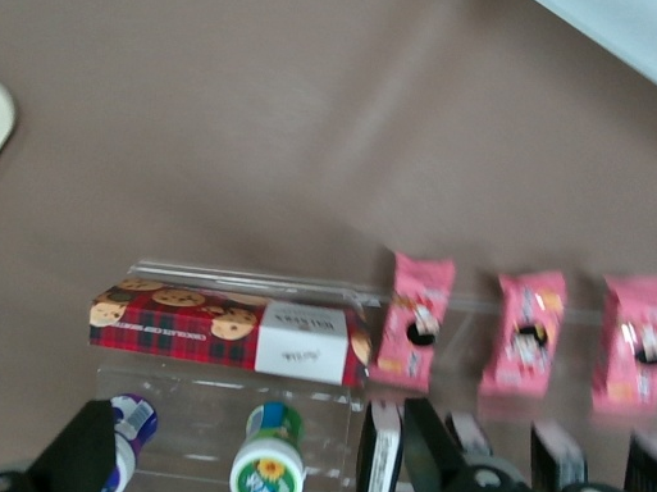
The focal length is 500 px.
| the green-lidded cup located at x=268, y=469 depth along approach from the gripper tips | 7.4 in |
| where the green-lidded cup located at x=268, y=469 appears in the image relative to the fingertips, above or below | below |
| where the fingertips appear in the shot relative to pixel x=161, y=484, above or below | above |
